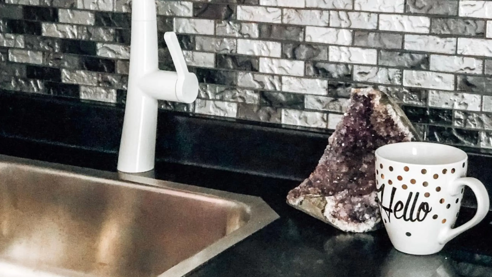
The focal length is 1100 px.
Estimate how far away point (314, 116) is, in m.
1.34
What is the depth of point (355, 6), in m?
1.29
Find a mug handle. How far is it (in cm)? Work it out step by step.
Position in the image: (479, 212)
Endpoints: (443, 244), (480, 181)
Size in the image = sqrt((480 - 443)^2 + (244 - 181)^2) = 73 px
Actual size ≈ 7.2 cm
Distance from the camera = focal length * actual size / size in the image = 1100 * 7.2 / 73 = 108.5 cm
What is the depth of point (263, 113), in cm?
136.7
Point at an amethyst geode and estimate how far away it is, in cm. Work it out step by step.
Position in the image: (353, 163)
Endpoints: (325, 221), (385, 95)
Size in the image = sqrt((385 - 325)^2 + (221 - 95)^2) = 140 px
Actual size ≈ 15.4 cm
Distance from the camera = focal length * actual size / size in the image = 1100 * 15.4 / 140 = 121.0 cm
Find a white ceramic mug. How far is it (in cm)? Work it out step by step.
Position in the image: (424, 194)
Endpoints: (410, 142), (438, 251)
Size in the image = sqrt((438 - 410)^2 + (251 - 142)^2) = 113 px
Actual size ≈ 11.2 cm
Distance from the camera = focal length * actual size / size in the image = 1100 * 11.2 / 113 = 109.0 cm
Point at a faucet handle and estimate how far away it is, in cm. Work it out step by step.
Position in the image: (182, 71)
Endpoints: (169, 32), (191, 102)
Size in the image = sqrt((191 - 169)^2 + (102 - 32)^2) = 73 px
Actual size ≈ 8.7 cm
Distance from the camera = focal length * actual size / size in the image = 1100 * 8.7 / 73 = 131.1 cm
